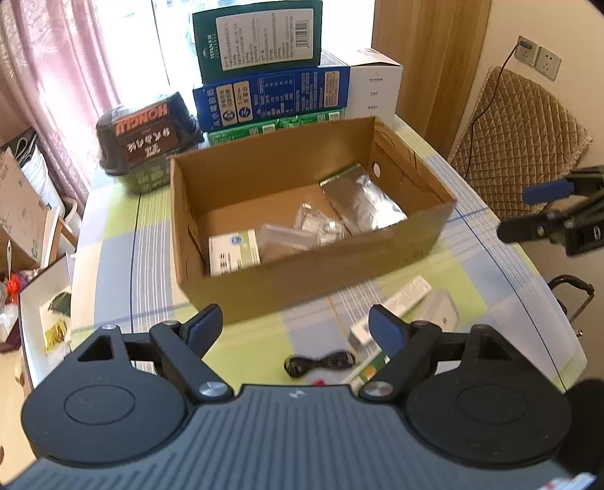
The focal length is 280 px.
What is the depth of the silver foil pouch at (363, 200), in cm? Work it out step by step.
Actual size: about 7.7 cm
Opposite edges: (339, 215), (381, 190)
Apparent size = sqrt((381 - 339)^2 + (215 - 190)^2) = 49 px
Depth = focal length * actual size / apparent size = 280 * 7.7 / 49 = 44.0 cm
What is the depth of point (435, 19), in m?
0.549
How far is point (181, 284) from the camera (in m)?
0.250
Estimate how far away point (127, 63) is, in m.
1.044
